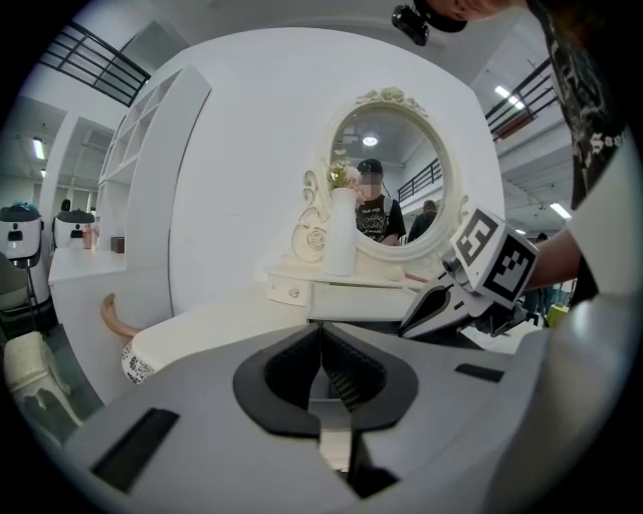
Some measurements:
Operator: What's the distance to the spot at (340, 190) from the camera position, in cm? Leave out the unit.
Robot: 38.7
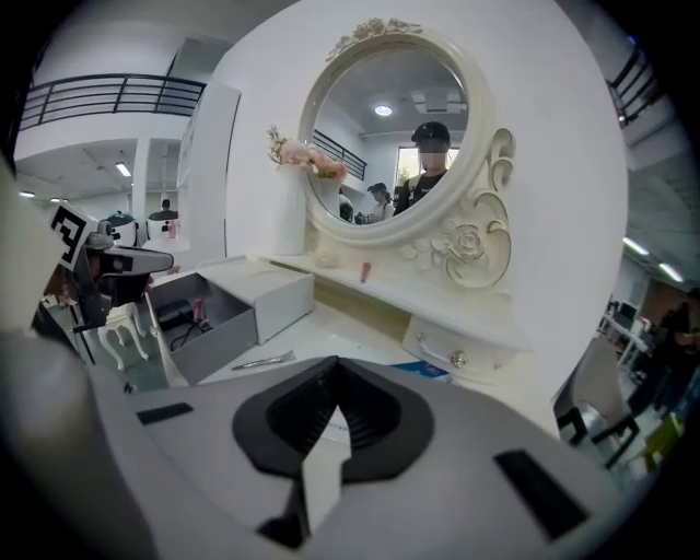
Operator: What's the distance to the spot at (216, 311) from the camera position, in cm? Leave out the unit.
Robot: 27.6
